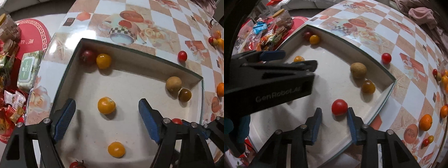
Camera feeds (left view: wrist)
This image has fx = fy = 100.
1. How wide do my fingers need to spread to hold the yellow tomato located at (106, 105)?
2.1 centimetres
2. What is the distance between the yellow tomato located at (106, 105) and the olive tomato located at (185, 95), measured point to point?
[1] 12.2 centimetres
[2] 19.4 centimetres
[1] 12.2 centimetres
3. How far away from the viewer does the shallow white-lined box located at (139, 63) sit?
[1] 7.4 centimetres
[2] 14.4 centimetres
[2] 14.4 centimetres
